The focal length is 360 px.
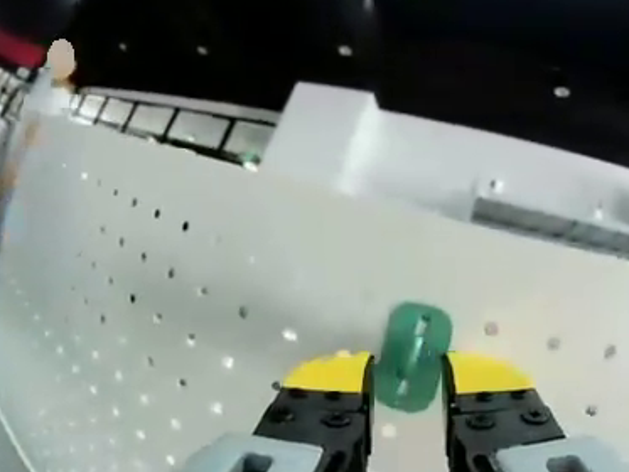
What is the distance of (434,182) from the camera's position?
8.484ft

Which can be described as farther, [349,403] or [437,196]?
[437,196]

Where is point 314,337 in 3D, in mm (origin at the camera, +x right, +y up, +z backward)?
(-1, -43, -146)

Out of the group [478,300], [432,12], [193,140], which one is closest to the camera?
[478,300]

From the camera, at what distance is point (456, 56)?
77.92 inches

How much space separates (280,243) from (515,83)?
2.440 m

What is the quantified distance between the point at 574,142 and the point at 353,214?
2.851 meters

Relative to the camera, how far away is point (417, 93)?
2495 mm

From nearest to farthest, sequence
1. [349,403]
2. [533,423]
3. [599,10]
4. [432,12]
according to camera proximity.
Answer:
1. [533,423]
2. [349,403]
3. [599,10]
4. [432,12]

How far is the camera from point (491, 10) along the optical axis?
4.982ft

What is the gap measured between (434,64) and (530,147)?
1.039 metres

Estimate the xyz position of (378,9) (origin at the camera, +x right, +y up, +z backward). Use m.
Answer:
(0.334, 1.411, -1.884)

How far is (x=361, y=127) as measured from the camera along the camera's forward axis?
2.740 metres

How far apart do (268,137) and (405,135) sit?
64.55 inches

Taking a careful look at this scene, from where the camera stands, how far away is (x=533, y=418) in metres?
0.061

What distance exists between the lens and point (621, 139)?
5.993 feet

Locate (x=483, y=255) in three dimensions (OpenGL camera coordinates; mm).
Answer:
(65, -9, -128)

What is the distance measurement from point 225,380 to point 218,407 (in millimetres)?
16

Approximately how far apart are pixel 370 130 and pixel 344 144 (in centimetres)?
30.1

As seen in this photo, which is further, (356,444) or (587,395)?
(587,395)

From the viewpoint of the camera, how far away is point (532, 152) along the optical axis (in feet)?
7.673

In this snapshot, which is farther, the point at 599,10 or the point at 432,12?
the point at 432,12

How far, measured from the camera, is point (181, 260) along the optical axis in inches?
7.09
